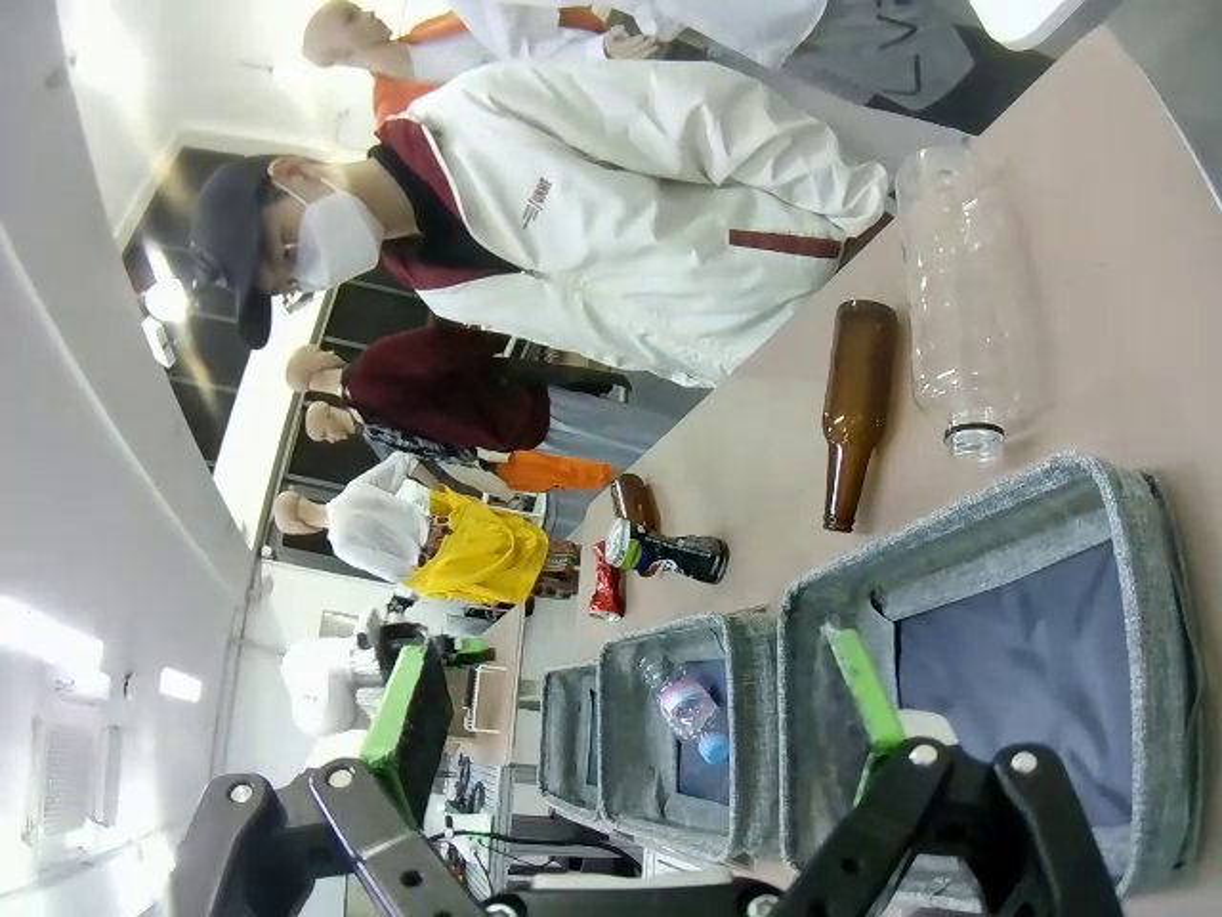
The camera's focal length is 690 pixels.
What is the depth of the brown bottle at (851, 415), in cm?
57.9
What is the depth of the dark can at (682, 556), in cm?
78.6
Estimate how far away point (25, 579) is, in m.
1.84
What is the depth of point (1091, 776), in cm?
29.3
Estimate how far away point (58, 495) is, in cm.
207.3
